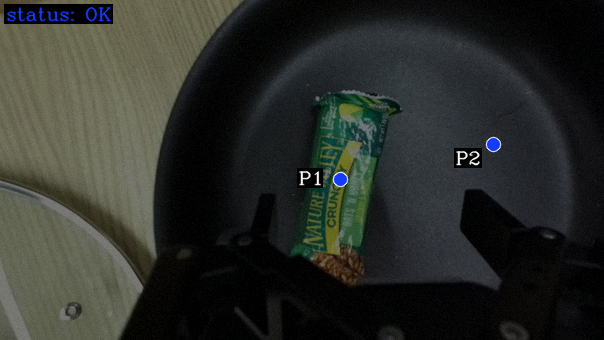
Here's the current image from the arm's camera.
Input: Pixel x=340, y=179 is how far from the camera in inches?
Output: 7.8
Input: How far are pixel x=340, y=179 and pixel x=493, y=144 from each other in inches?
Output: 4.3
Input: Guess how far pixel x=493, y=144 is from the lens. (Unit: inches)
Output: 8.9
